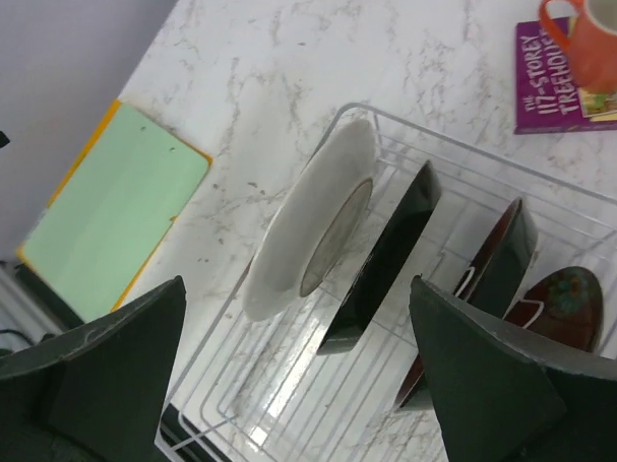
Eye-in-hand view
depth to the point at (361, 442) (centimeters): 43.4
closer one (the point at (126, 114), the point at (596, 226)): point at (596, 226)
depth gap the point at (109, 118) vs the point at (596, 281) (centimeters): 35.8
